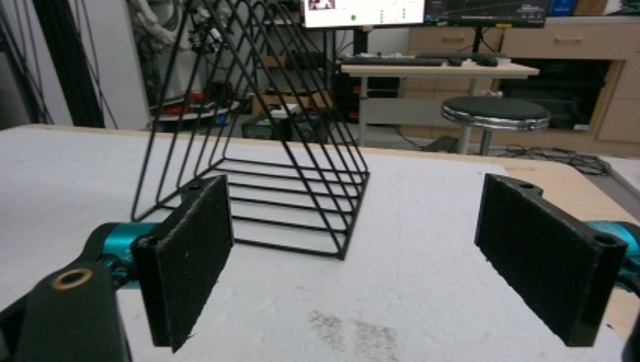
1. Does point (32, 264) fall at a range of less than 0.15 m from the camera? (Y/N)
N
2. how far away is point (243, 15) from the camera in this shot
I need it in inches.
approx. 127 in
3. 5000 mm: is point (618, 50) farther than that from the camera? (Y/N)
N
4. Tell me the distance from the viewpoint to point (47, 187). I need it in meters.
approx. 0.36 m
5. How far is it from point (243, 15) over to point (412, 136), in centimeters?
approx. 205 cm
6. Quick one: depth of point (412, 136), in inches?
approx. 104 in
